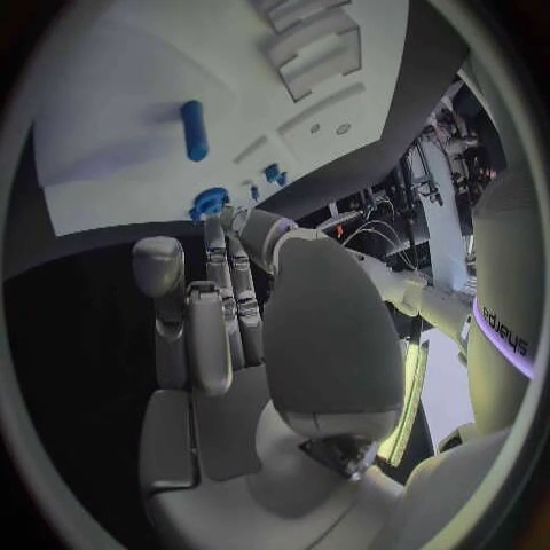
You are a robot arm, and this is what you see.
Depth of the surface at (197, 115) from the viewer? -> The surface at (197, 115) sits about 83 mm away.
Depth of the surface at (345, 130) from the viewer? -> The surface at (345, 130) sits about 174 mm away.
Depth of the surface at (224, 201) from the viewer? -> The surface at (224, 201) sits about 250 mm away.
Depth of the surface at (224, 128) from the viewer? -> The surface at (224, 128) sits about 127 mm away.
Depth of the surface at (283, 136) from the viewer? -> The surface at (283, 136) sits about 168 mm away.
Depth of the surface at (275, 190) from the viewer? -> The surface at (275, 190) sits about 325 mm away.
